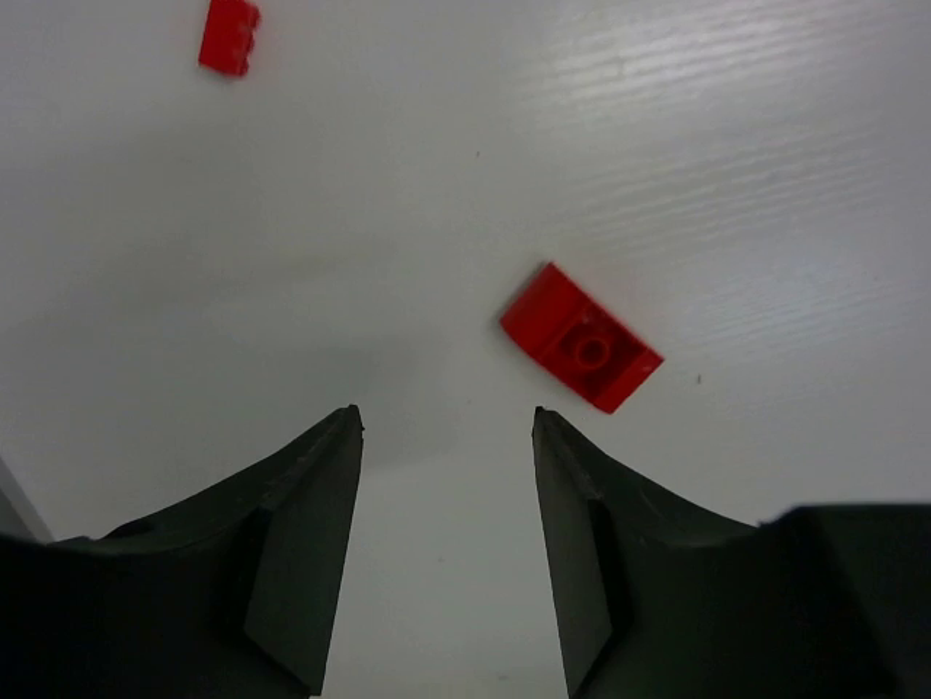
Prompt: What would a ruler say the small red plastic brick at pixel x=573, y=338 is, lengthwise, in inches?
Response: 2.3 in

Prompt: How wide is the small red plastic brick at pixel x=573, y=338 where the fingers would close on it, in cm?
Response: 3.0 cm

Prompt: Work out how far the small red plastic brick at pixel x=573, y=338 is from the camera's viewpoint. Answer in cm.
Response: 21.2 cm

